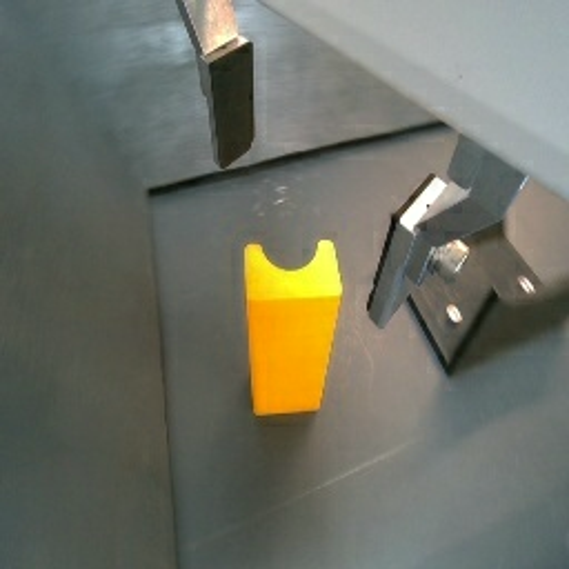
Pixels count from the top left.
Prompt: how far away is the spot at (21, 301) from the camera in this shot
Response: about 19.2 cm

Prompt: Is the spot at (267, 336) farther from the camera than the spot at (241, 352)? Answer yes or no.
Response: no

Prompt: Where along the depth axis is the spot at (425, 90), counting from the camera?
Response: about 6.9 cm

